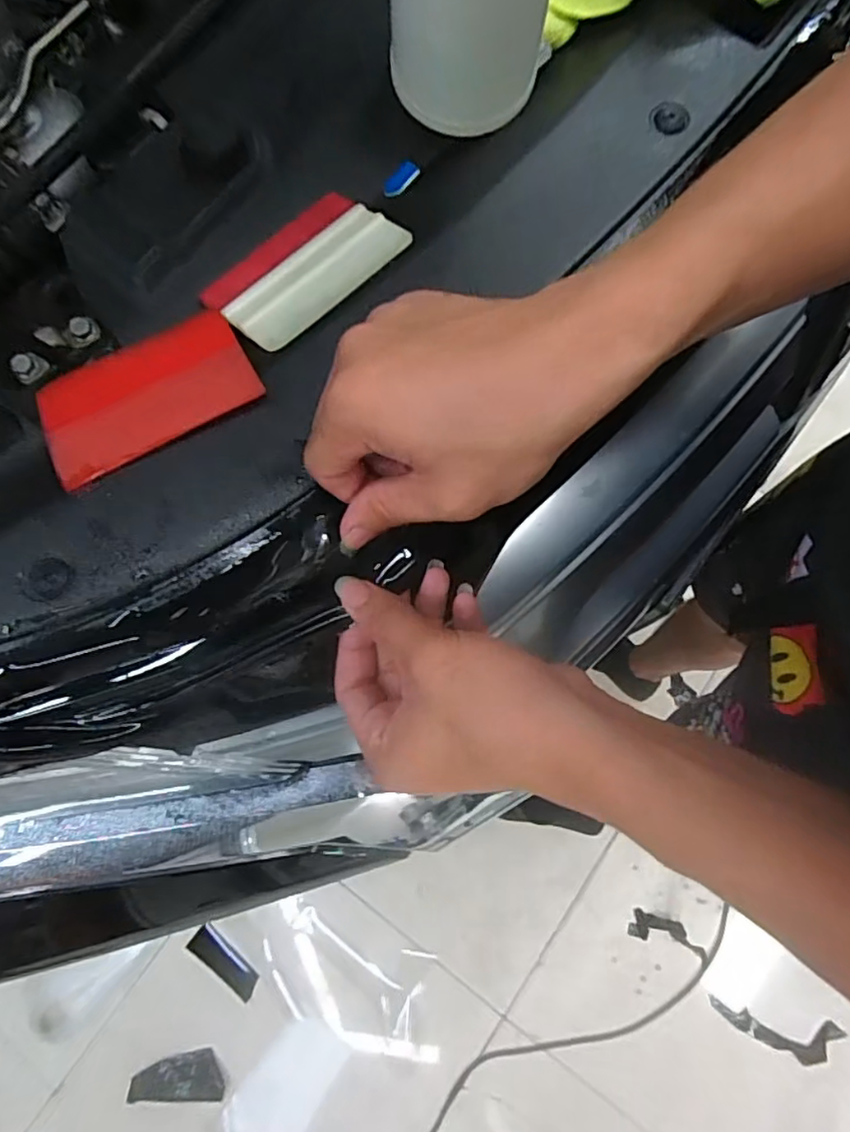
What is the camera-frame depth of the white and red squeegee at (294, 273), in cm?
32.8
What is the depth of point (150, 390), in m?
0.297
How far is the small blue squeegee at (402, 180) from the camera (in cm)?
35.8
